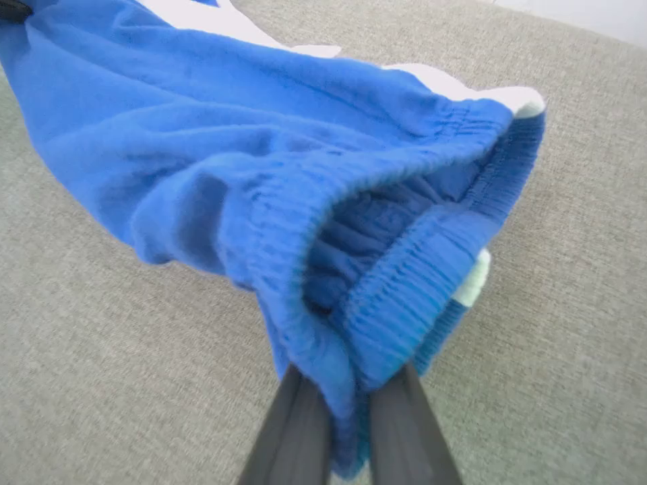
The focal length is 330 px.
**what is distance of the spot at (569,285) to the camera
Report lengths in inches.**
5.4

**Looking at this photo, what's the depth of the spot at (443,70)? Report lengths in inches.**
7.9

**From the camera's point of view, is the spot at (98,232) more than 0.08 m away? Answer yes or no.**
yes

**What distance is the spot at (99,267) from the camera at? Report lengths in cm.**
17.9

